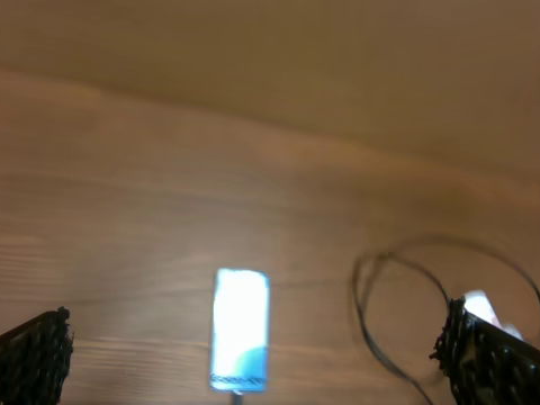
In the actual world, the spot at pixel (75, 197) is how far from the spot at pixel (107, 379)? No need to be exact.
24 centimetres
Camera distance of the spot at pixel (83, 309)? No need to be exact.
45 centimetres
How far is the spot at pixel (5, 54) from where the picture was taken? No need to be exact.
51 centimetres
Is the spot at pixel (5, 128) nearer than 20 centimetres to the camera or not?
no
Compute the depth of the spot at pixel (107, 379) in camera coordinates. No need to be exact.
43 centimetres
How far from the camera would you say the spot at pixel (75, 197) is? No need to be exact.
50 centimetres
